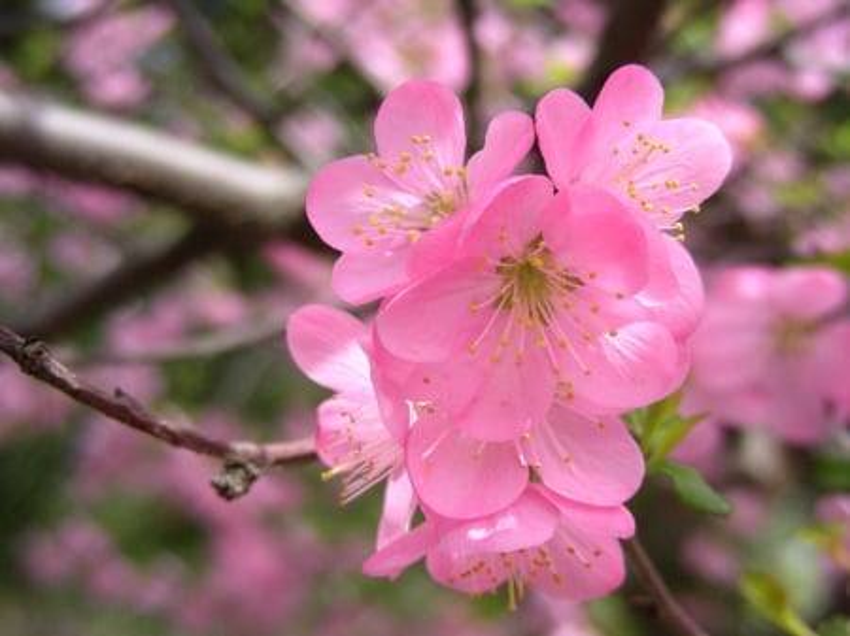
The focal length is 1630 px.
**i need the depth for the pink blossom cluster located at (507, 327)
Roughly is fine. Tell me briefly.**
Around 18 centimetres.

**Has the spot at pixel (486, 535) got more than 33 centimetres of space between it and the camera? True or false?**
false

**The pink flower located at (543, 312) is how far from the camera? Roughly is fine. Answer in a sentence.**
It's roughly 18 centimetres from the lens.

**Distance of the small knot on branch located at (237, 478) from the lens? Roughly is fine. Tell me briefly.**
About 18 centimetres.

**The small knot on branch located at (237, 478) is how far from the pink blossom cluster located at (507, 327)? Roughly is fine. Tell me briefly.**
3 centimetres

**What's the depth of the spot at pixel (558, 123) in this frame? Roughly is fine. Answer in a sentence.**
The camera is 17 centimetres from the spot at pixel (558, 123).

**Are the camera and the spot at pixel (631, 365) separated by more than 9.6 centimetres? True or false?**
true

